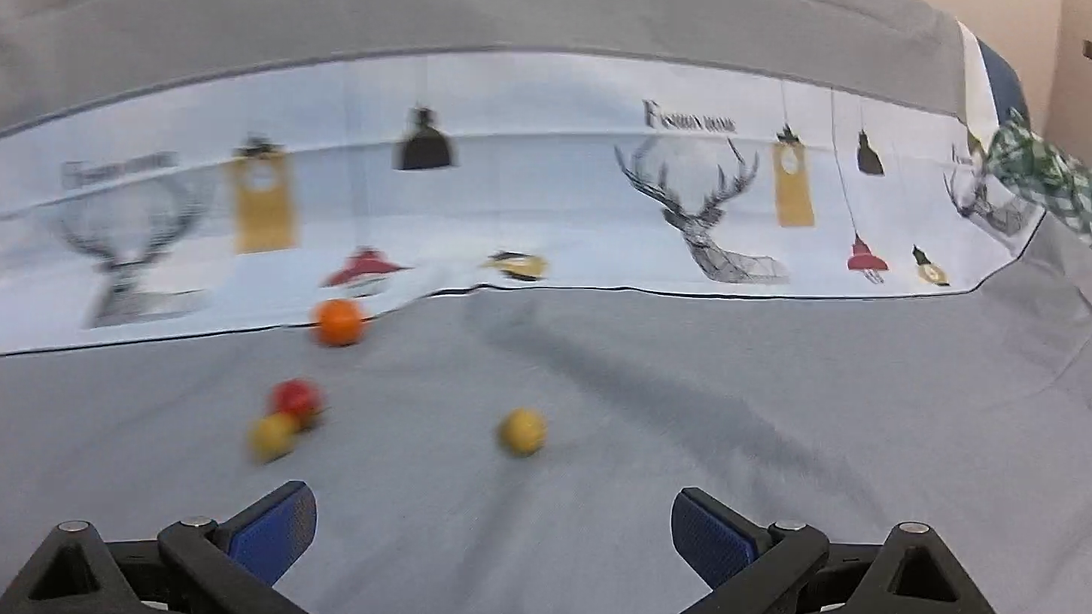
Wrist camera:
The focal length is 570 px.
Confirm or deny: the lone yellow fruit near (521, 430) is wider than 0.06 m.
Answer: No.
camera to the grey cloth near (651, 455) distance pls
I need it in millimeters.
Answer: Approx. 325 mm.
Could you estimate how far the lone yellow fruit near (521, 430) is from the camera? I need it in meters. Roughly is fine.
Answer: Approx. 0.33 m.
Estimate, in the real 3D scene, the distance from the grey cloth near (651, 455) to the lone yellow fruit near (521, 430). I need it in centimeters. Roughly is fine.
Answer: Approx. 8 cm.
